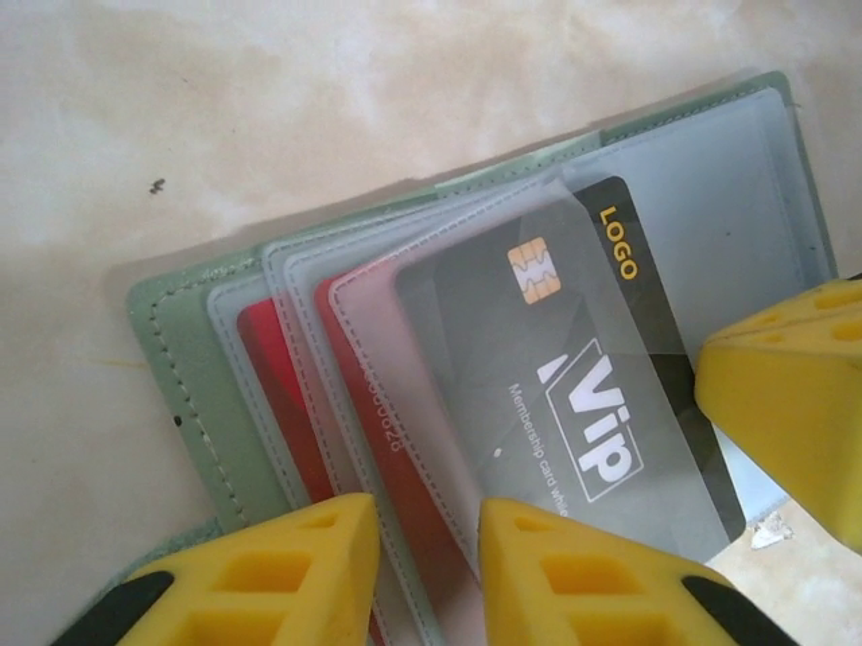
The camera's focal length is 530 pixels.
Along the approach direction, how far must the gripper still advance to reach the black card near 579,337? The black card near 579,337: 2.8 centimeters.
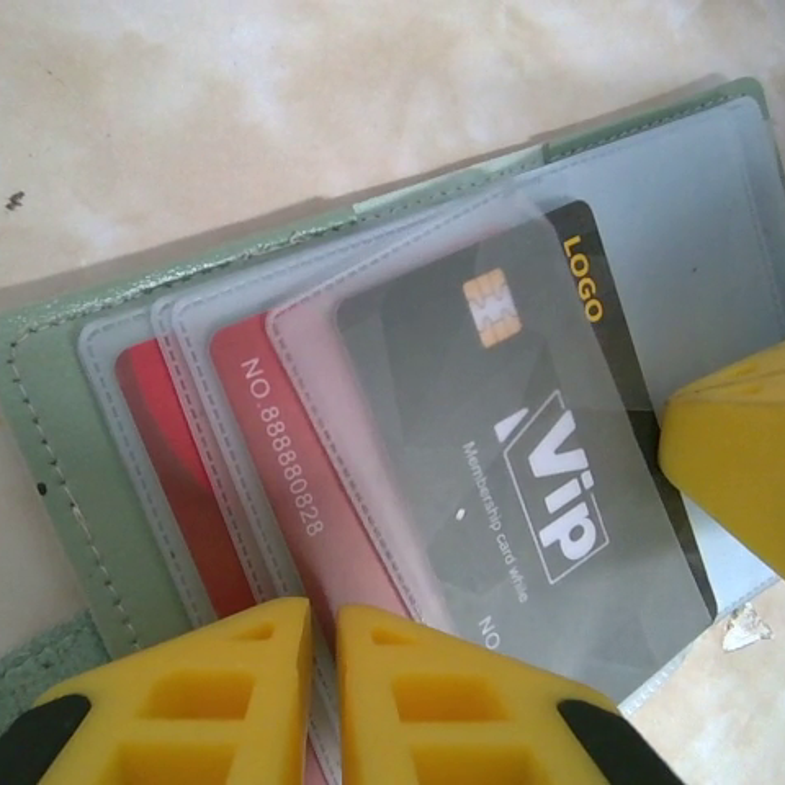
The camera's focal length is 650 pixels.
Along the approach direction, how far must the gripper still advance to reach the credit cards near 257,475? The credit cards near 257,475: 0.7 centimeters.
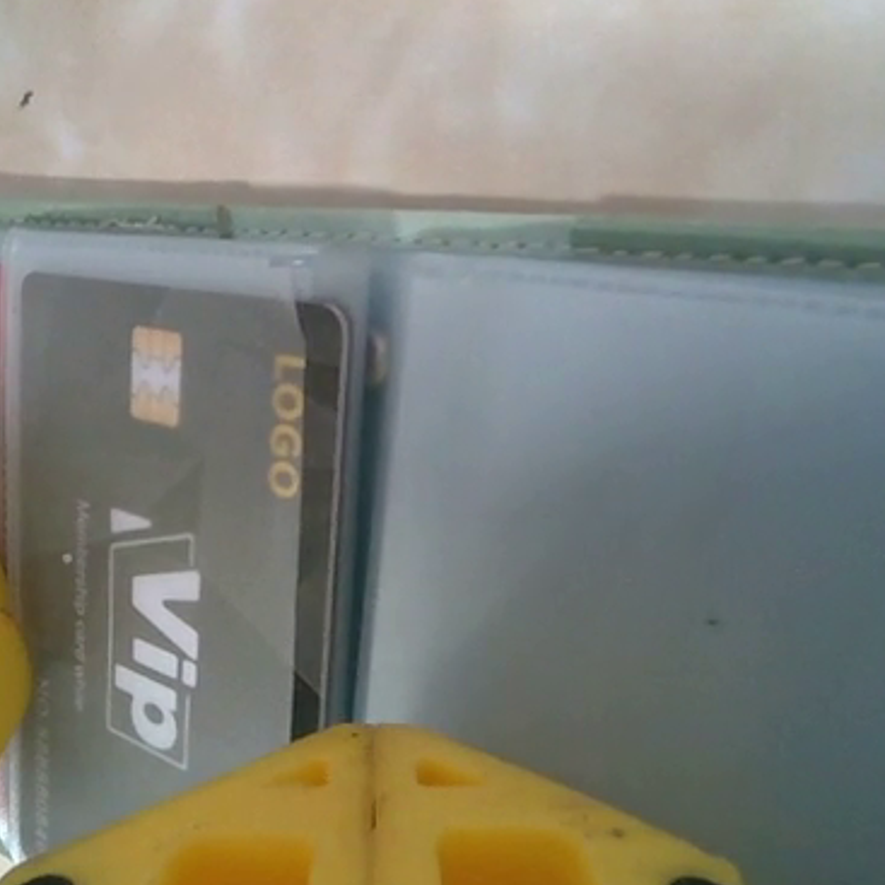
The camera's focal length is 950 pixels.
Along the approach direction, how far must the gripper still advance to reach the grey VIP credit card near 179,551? The grey VIP credit card near 179,551: 2.5 centimeters.
